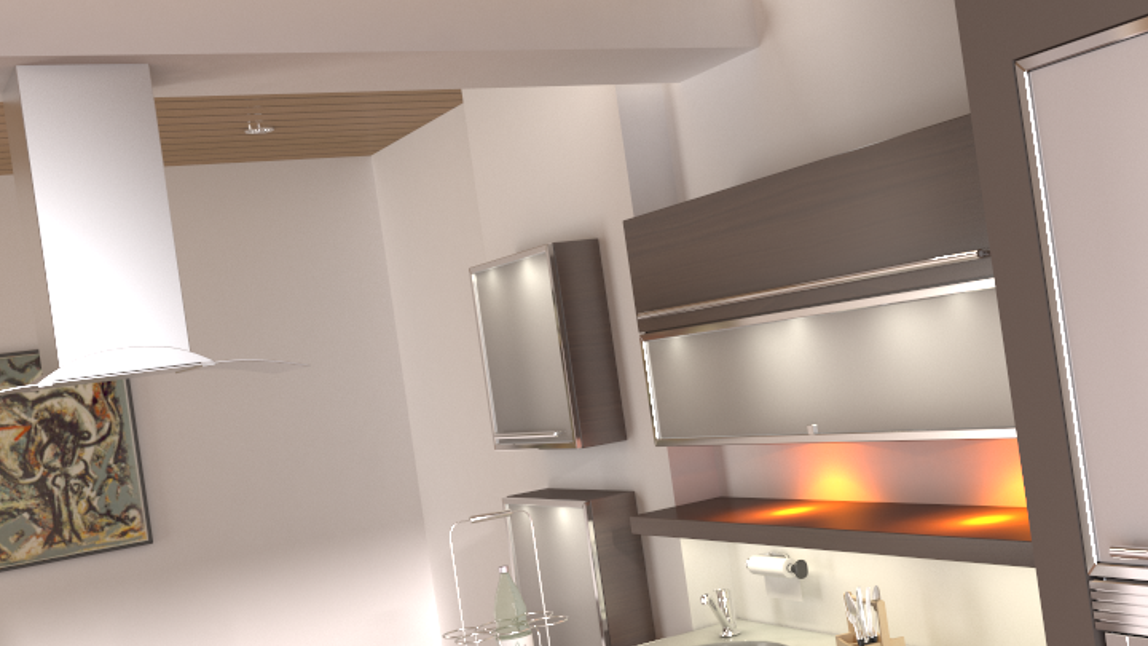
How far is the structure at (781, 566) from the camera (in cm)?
373.4
